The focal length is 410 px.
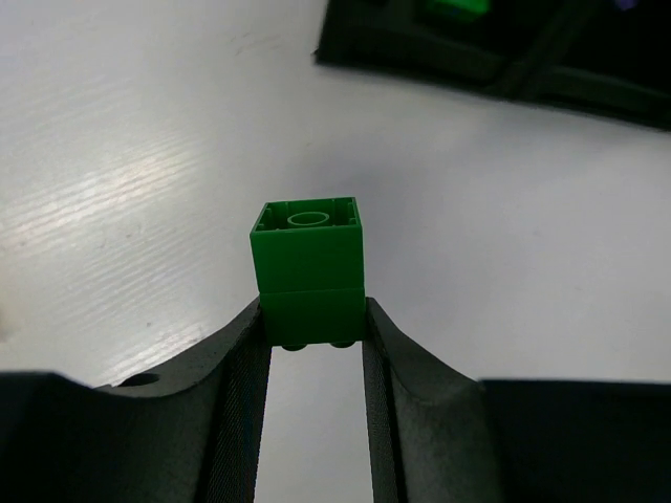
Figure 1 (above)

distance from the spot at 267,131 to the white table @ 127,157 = 8 centimetres
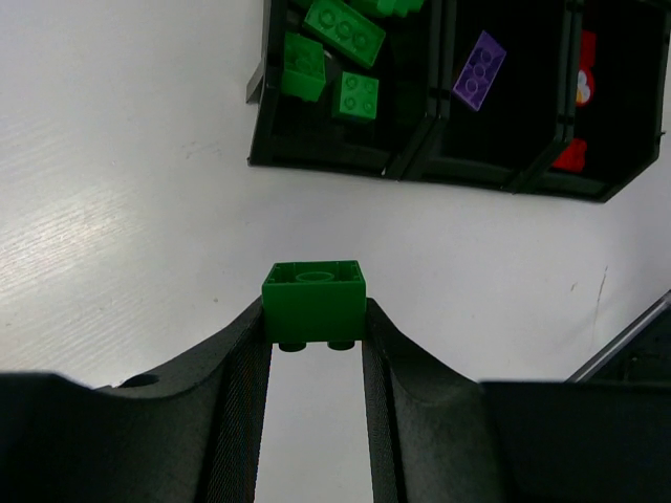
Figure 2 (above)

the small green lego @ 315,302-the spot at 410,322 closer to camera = The small green lego @ 315,302
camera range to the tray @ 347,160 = 31 centimetres
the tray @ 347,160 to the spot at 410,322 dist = 16 centimetres
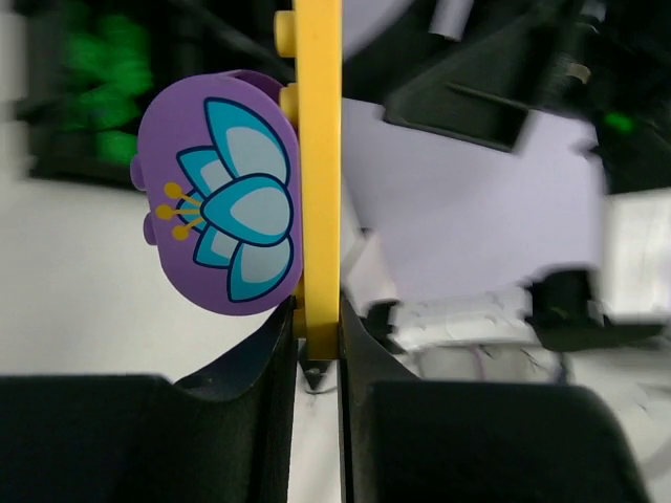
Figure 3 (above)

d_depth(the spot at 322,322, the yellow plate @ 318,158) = 2 centimetres
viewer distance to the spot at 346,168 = 85 centimetres
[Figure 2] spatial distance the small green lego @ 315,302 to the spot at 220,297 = 21 centimetres
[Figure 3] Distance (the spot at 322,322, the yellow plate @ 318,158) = 5 centimetres
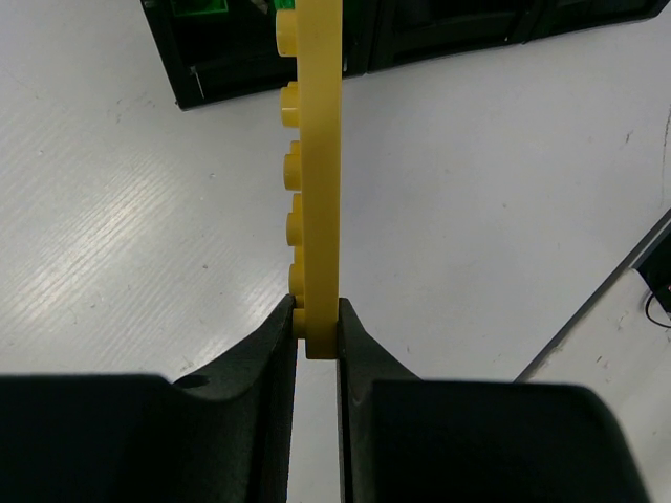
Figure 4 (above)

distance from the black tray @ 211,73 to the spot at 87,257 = 15 centimetres
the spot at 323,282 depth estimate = 12 centimetres
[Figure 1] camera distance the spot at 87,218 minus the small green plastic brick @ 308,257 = 11 centimetres
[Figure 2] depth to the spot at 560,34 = 32 centimetres
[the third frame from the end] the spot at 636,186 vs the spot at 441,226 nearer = The spot at 441,226
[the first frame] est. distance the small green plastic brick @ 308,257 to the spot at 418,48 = 16 centimetres
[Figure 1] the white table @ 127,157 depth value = 23 centimetres
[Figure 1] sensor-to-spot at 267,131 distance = 25 centimetres
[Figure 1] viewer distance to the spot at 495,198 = 29 centimetres
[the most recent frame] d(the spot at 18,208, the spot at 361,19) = 24 centimetres
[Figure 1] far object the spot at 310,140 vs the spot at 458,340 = The spot at 458,340
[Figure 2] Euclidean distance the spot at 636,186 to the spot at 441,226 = 28 centimetres
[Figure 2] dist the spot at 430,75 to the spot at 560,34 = 13 centimetres
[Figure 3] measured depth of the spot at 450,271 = 89 centimetres
